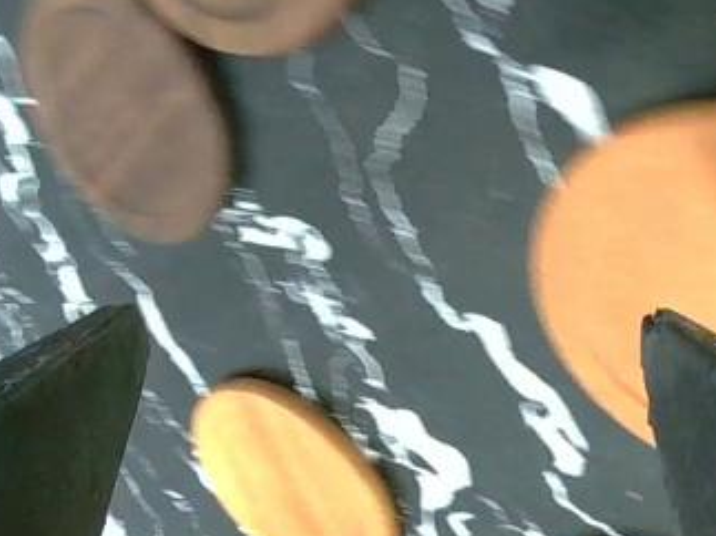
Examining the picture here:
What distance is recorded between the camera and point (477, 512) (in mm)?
270

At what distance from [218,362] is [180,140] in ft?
0.31

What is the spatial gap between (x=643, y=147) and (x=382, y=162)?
0.07 m

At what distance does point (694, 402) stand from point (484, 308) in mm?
107

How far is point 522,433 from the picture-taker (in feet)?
0.79

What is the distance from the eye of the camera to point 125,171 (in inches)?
10.96

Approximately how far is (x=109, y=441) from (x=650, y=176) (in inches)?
4.45

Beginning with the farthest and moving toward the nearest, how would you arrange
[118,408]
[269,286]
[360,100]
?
[269,286] → [360,100] → [118,408]

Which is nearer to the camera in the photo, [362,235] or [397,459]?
[362,235]

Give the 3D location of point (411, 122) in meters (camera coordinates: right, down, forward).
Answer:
(0.013, -0.036, 0.210)

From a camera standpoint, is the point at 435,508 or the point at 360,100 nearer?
the point at 360,100

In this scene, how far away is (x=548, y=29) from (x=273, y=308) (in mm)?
139

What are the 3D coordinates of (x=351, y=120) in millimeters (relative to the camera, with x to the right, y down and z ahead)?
(-2, -38, 221)

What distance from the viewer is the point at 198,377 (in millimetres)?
330

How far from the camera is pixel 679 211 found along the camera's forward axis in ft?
0.56

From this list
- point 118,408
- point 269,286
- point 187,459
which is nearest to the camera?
point 118,408

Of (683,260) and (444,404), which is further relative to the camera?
(444,404)

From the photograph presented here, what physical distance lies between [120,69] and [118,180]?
0.04 metres

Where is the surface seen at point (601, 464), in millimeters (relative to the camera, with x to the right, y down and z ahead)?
(65, 52, 229)

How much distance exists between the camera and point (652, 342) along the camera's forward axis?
14.0 centimetres

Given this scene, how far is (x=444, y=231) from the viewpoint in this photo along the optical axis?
0.724ft

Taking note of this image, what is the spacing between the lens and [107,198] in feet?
0.96

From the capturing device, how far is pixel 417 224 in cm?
22.6
